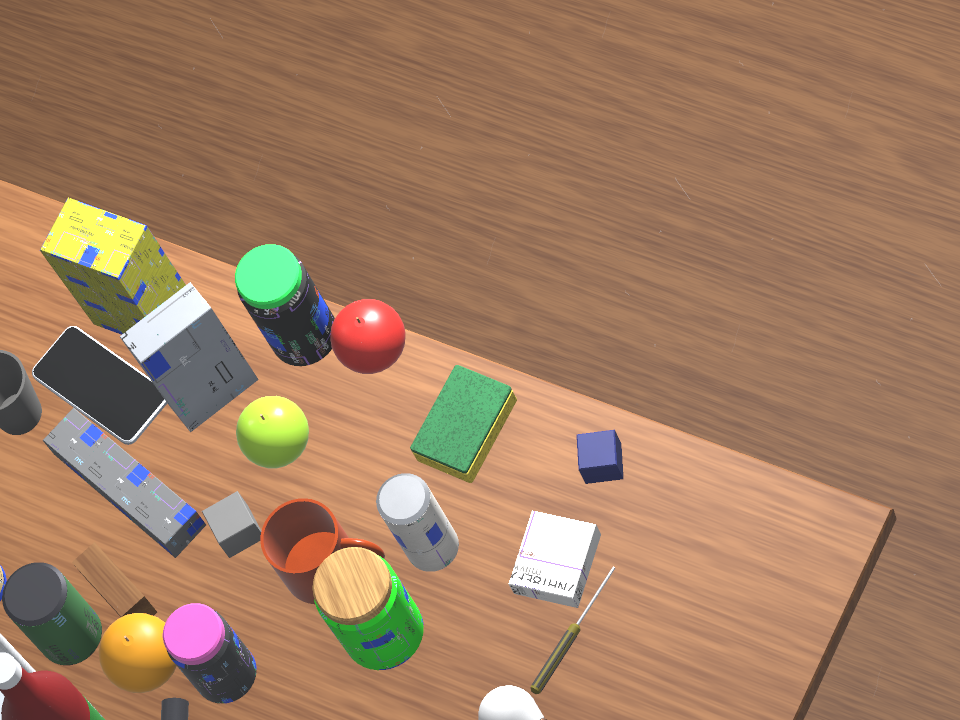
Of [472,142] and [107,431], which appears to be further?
[472,142]

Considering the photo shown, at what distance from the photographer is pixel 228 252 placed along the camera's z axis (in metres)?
5.160

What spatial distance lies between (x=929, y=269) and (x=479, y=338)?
0.572 m

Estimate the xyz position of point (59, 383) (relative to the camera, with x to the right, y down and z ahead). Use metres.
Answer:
(-0.431, 0.024, 4.079)

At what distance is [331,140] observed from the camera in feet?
17.043

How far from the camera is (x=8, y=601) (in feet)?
12.671

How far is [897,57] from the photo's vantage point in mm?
5065

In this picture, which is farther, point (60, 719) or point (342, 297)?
point (342, 297)

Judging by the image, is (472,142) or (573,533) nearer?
(573,533)

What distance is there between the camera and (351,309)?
397.6 centimetres

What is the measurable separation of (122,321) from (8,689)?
0.531m

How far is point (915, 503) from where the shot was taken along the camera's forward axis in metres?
4.813

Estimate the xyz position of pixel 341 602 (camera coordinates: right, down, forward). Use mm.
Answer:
(-131, 229, 3768)

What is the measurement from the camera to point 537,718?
3782 millimetres

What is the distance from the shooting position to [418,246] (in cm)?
510.3

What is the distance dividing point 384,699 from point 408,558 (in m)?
0.141

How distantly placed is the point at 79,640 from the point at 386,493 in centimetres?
35.5
